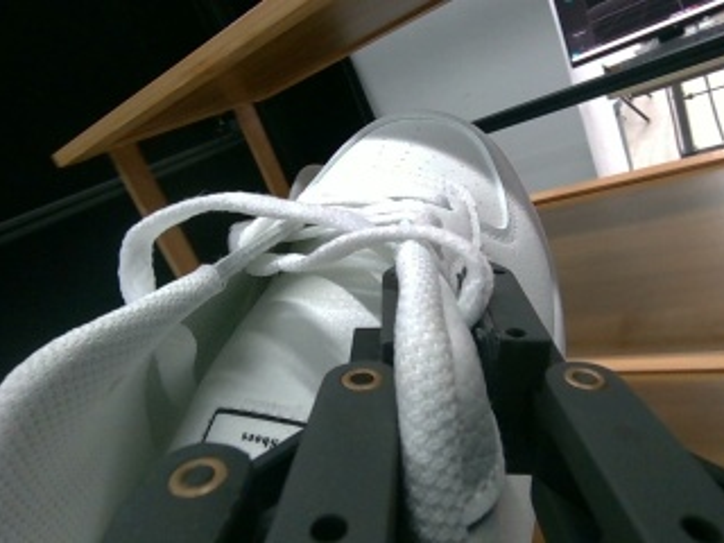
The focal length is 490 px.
Q: Checking: how far is the shoe at x=297, y=329 from my camera right now? (in inches)
A: 5.2 inches.
Q: Distance from camera to point x=417, y=84 minus distance to point x=519, y=317: what is it? (in inches)
A: 66.5 inches.
Q: If I'm looking through this camera, how far away is point x=473, y=424? (in inches)
A: 2.7 inches.
Q: What's the camera's distance to point x=546, y=399? (in inches)
A: 2.7 inches.
